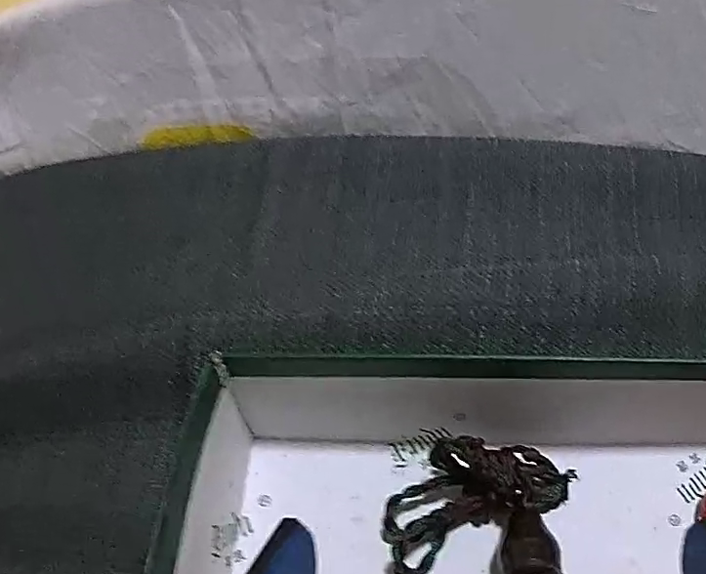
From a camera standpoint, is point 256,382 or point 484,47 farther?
point 484,47

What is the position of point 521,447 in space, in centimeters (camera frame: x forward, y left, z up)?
(14.1, -4.1, -4.0)

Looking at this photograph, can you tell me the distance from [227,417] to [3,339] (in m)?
0.139

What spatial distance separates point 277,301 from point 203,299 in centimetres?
2.9

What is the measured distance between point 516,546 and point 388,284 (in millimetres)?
112

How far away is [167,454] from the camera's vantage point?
0.171m

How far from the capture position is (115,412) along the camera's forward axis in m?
0.185

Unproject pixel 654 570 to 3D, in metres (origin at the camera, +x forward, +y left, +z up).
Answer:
(0.119, -0.070, -0.068)

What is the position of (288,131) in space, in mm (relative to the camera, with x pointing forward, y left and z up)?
(304, 35, 80)

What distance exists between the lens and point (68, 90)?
322 mm

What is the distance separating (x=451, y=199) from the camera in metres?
0.244

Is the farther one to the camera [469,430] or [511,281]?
[511,281]

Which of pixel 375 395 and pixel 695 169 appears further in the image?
pixel 695 169

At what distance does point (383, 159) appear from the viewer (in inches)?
10.56

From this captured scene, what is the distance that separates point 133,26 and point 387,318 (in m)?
0.232

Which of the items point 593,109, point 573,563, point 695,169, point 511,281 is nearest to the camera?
point 573,563

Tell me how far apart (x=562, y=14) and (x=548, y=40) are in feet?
0.050

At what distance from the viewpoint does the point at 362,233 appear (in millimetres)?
236

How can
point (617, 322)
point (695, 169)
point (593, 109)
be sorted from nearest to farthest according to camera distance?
point (617, 322) → point (695, 169) → point (593, 109)

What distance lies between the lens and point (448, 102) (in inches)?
11.22

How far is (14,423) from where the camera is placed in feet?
0.616

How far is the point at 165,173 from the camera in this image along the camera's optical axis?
0.285m

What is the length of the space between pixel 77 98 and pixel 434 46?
20.8 cm
